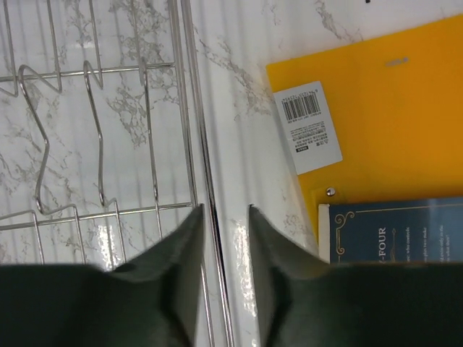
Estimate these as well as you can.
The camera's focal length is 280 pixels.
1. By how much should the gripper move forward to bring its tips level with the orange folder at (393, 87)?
14.2 cm
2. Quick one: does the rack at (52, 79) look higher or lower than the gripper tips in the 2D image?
higher
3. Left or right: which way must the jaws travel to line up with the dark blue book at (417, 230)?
right
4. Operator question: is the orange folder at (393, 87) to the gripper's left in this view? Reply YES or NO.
NO
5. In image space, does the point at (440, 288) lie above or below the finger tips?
below
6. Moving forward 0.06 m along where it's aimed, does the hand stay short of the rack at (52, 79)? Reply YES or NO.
YES
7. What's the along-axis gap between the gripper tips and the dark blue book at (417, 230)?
3.5 cm
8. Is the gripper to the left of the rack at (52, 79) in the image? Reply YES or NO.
NO
